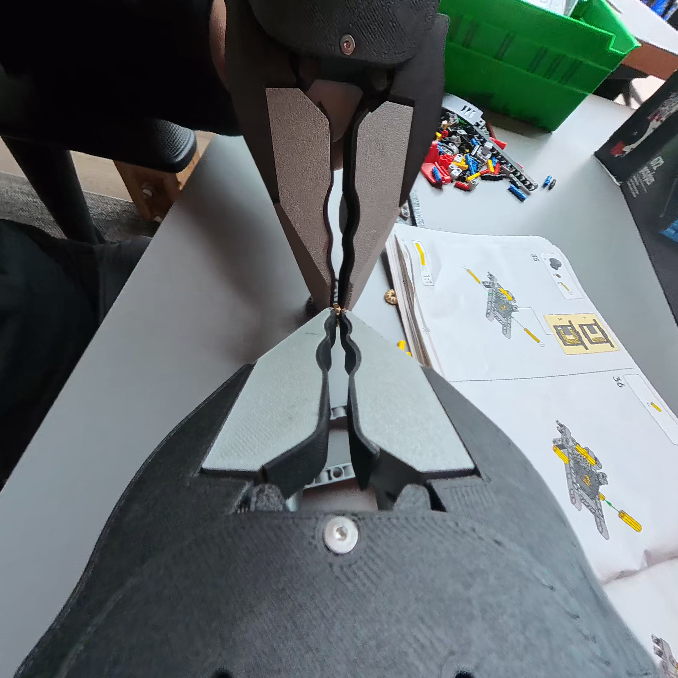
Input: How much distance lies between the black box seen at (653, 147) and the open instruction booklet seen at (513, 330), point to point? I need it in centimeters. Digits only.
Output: 36.3
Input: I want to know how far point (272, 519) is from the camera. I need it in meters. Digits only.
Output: 0.052
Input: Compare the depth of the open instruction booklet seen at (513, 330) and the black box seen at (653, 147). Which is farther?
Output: black box
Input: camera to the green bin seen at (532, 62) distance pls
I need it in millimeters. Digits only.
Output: 362
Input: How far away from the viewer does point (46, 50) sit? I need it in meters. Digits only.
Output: 0.204
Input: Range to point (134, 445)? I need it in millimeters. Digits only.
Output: 151
